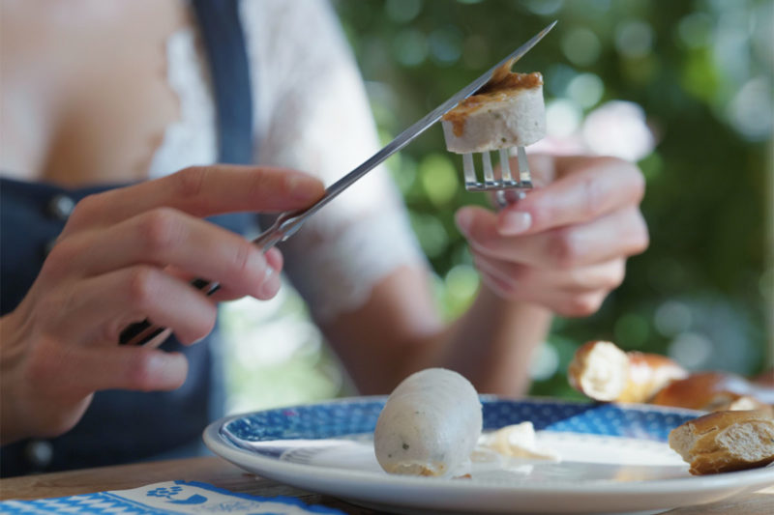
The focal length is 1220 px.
Along the camera's viewing axis, the spot at 61,285 is 46.7 centimeters out.
The spot at 128,141 lies at roughly 68.5 centimeters from the camera.
The cut sausage piece located at 498,116 appears at a camera distance of 46.0 centimeters.
Of the spot at 29,224 and the spot at 610,418, the one sitting further away is the spot at 29,224.
